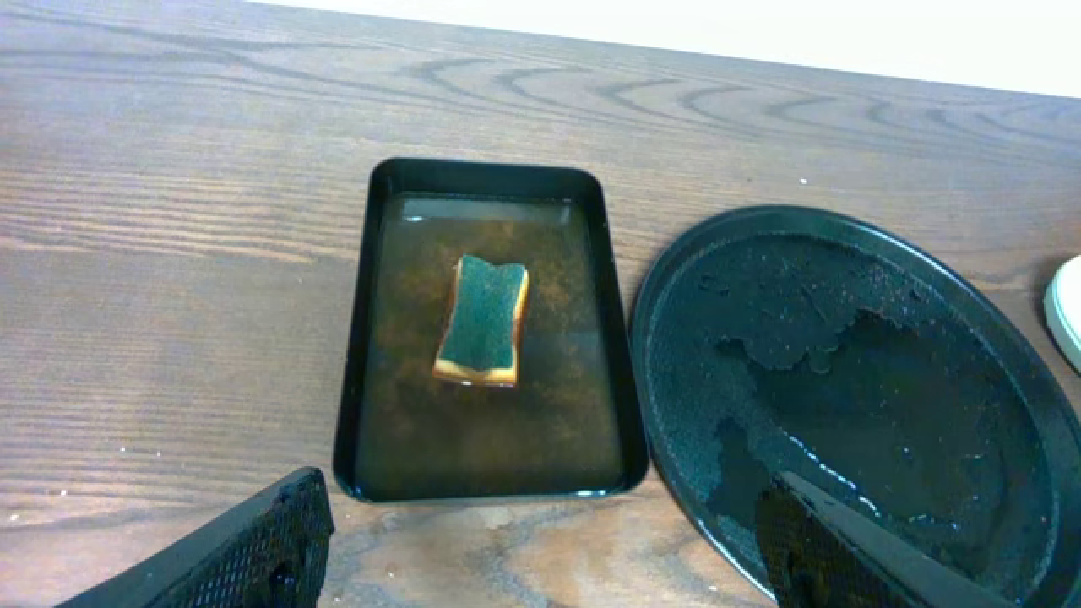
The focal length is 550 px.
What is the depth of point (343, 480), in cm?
31.1
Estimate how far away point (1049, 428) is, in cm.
42.9
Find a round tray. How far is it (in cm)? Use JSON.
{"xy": [879, 406], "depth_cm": 42.1}
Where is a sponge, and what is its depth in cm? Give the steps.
Pixel: (485, 318)
Edges: (450, 316), (519, 329)
Apparent span = sqrt((519 - 450)^2 + (329 - 316)^2) = 70 px
True span: about 4.9 cm
Depth = focal length * true span / apparent span = 550 * 4.9 / 70 = 38.5 cm
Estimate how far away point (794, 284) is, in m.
0.47
